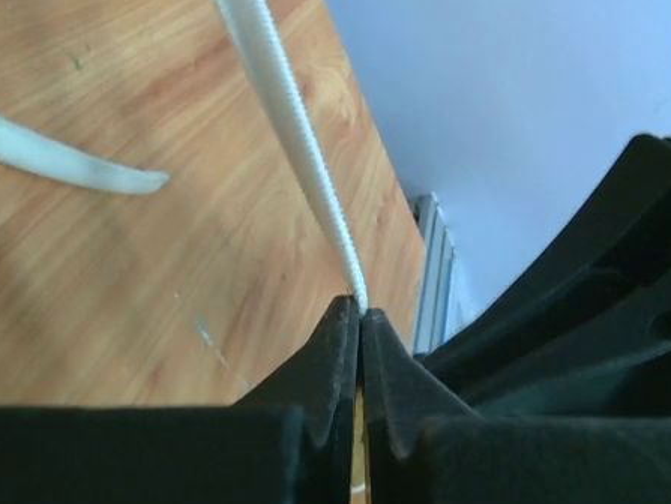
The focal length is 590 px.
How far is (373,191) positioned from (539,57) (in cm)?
21.0

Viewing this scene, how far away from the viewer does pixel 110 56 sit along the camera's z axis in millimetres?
209

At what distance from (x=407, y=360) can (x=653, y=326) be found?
81 mm

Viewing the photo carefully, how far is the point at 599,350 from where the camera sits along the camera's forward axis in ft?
0.481

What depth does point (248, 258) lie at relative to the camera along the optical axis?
10.39 inches

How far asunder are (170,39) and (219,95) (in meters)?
0.034

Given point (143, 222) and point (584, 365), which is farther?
point (143, 222)

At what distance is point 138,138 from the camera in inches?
8.44

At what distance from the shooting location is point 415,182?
61.3cm

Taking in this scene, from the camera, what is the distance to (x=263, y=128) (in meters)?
0.303

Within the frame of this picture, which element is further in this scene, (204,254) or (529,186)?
(529,186)

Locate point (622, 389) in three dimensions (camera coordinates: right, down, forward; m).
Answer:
(0.076, 0.037, 0.153)

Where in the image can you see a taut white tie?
(278, 102)

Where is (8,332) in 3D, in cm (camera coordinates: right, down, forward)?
(-8.4, 2.1, 15.4)

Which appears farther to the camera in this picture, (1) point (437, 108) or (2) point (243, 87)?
(1) point (437, 108)

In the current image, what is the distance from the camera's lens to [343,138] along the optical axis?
15.94 inches

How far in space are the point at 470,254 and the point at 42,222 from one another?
1.772 feet

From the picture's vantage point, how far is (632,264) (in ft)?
0.533
